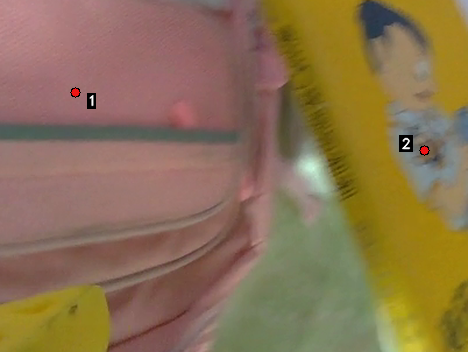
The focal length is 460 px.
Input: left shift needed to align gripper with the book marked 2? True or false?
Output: false
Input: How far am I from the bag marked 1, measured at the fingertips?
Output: about 0.198 metres
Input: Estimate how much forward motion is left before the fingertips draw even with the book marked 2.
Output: about 0.083 metres
